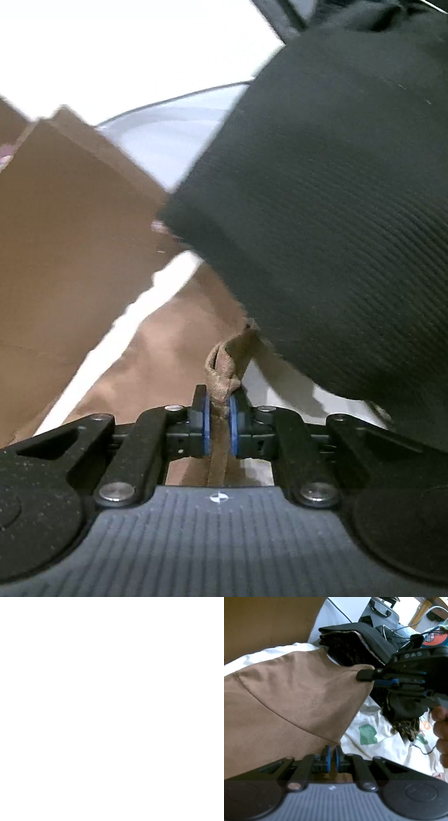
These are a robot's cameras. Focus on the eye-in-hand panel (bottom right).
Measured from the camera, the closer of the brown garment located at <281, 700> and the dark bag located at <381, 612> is the brown garment.
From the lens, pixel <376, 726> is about 226mm away.
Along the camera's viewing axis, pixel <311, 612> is 219mm out.
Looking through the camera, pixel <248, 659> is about 198mm away.
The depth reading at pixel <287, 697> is 184mm.
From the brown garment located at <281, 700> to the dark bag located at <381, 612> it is 721mm.
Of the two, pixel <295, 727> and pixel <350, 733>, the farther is pixel <350, 733>.
